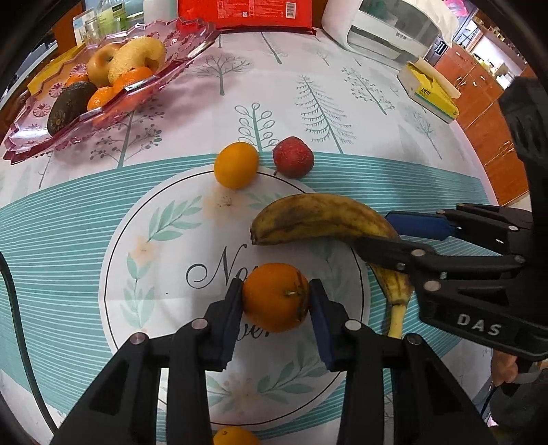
estimated depth of the orange tangerine (mm) = 99
the red fruit at pixel (293, 161) physical width (mm) = 32
estimated 3D distance, the yellow-orange fruit at pixel (236, 165) to the orange tangerine at pixel (275, 297) (mm) = 88
